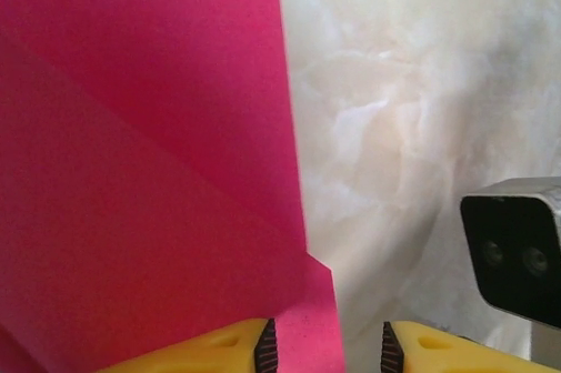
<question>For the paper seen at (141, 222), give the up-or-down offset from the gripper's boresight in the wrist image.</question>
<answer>Estimate: 0.035 m up.</answer>
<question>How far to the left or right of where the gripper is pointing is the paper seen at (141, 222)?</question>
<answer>It's 0.031 m left.</answer>
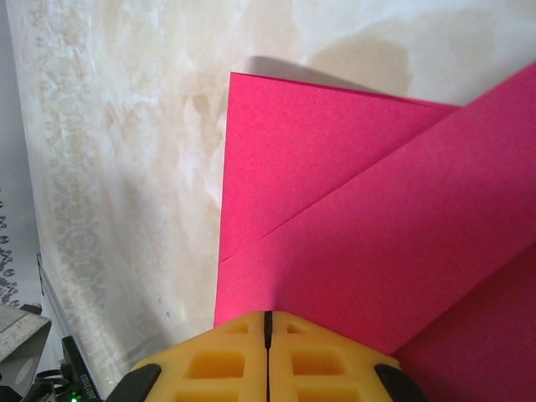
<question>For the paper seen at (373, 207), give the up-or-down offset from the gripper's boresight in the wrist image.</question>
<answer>Estimate: 0.044 m up.</answer>
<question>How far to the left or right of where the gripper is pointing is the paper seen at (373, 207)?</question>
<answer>It's 0.020 m right.</answer>
